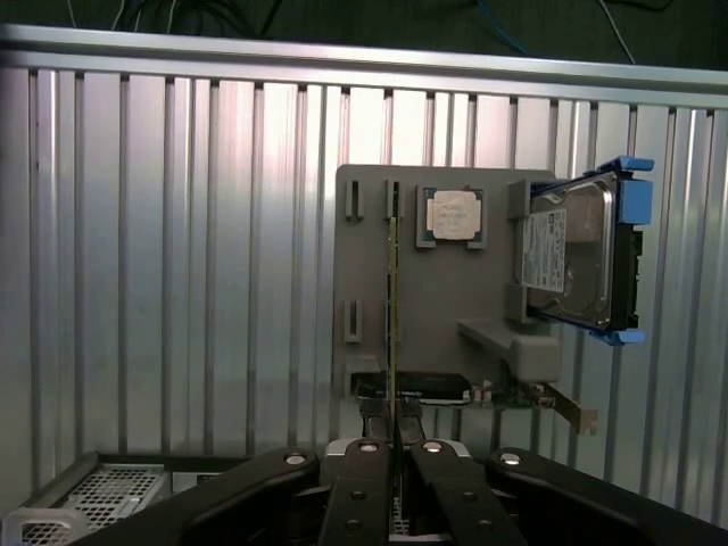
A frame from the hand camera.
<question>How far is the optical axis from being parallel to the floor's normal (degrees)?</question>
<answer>roughly 4°</answer>
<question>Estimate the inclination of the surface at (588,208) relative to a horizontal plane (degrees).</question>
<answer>roughly 89°</answer>
